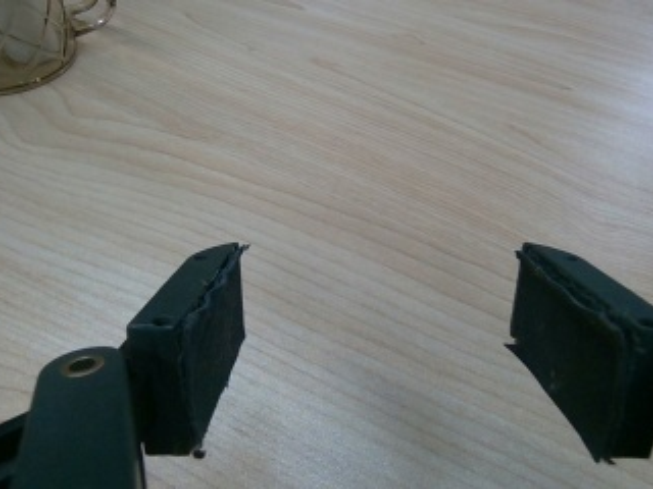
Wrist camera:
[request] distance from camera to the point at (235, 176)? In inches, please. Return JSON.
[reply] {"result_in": 7.6}
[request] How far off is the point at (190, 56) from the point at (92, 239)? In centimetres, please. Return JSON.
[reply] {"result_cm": 13.2}
